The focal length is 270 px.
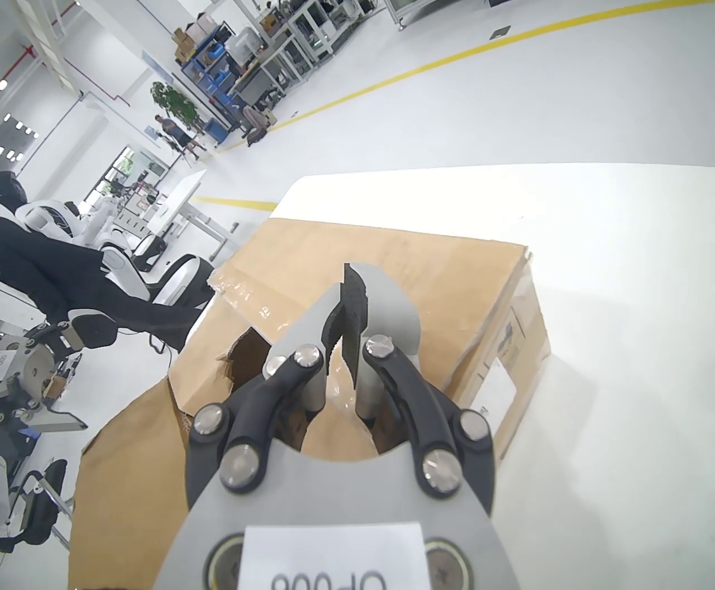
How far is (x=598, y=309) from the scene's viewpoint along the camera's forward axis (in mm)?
225

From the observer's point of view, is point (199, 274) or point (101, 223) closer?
point (101, 223)

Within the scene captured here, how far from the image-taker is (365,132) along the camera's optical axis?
6.558 ft

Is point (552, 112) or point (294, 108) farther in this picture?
point (294, 108)

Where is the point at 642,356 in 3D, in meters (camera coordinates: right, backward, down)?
(0.226, -0.192, 0.060)

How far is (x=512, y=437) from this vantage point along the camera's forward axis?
0.704 ft

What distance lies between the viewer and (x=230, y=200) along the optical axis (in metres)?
3.13

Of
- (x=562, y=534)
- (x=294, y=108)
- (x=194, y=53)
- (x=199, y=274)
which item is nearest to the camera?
(x=562, y=534)

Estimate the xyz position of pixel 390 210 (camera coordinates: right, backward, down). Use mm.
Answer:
(63, -470, -122)

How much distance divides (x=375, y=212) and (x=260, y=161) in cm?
324.9

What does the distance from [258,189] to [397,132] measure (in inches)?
63.52

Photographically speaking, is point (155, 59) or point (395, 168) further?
point (155, 59)

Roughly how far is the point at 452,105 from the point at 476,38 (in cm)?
72.4

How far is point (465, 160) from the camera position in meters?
1.27

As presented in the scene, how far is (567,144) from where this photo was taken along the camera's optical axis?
99.5cm

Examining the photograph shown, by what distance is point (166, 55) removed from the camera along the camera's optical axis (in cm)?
450.9

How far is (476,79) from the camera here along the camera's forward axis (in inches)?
60.24

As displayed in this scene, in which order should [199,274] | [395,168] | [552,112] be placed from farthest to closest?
1. [199,274]
2. [395,168]
3. [552,112]

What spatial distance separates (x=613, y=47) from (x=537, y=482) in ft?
5.96

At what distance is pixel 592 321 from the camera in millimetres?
223

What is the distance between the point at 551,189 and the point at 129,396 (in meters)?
3.13

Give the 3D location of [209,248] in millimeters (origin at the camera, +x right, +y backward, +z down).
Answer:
(-1499, -2762, -334)

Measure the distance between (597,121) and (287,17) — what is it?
4.52m
